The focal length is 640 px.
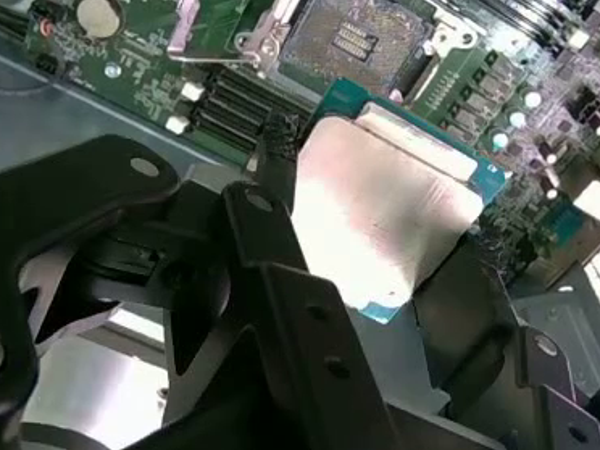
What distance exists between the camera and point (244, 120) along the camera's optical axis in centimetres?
34.0

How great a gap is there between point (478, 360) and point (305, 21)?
0.23 metres

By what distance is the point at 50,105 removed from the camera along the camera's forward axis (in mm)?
315

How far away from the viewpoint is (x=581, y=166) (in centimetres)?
33.8

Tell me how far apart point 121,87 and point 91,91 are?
17 millimetres

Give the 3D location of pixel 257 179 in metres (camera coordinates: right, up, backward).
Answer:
(-0.008, 0.009, -0.127)

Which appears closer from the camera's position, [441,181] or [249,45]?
[441,181]

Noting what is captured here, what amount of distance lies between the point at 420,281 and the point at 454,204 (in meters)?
0.02

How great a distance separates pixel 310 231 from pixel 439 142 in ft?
0.12

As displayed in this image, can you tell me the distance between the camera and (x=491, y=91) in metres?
0.32

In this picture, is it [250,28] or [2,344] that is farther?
[250,28]

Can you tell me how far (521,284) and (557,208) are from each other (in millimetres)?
50

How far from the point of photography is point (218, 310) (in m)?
0.10

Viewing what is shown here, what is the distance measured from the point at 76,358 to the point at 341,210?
1.026 ft

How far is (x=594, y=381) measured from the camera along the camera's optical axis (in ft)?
0.92

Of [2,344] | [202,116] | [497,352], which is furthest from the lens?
[202,116]

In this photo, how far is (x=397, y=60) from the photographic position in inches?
12.52

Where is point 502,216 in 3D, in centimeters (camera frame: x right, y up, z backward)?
(11.7, 0.5, -36.8)

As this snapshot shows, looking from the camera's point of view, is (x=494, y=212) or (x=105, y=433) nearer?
(x=494, y=212)

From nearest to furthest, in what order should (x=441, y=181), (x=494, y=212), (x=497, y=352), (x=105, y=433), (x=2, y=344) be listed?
(x=2, y=344)
(x=497, y=352)
(x=441, y=181)
(x=494, y=212)
(x=105, y=433)

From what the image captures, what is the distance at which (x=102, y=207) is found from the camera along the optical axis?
91mm

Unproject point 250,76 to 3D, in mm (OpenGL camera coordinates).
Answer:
(-25, 75, -329)

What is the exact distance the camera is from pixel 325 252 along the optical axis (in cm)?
15.2
